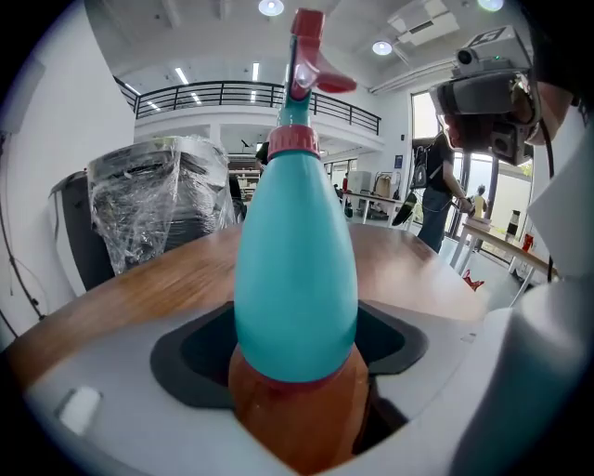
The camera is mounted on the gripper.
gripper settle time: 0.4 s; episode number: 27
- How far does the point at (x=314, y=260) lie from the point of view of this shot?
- About 6 cm from the camera.
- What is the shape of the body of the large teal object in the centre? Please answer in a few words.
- Rounded teardrop, tapering upward
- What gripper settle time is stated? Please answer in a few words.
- 0.4 s
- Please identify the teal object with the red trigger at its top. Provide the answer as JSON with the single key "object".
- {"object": "spray bottle"}
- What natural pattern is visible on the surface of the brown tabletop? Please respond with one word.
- Woodgrain
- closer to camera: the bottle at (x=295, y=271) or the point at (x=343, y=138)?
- the bottle at (x=295, y=271)
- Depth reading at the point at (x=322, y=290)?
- 6 cm.
